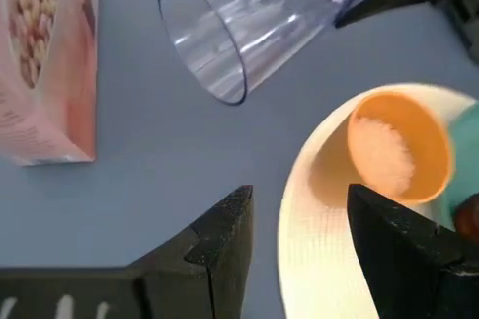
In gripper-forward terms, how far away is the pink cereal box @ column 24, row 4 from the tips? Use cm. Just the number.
6.8
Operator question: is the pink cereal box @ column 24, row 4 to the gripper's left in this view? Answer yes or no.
Yes.
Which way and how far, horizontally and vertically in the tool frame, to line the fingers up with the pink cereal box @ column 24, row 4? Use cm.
left: 12.7, then up: 6.6
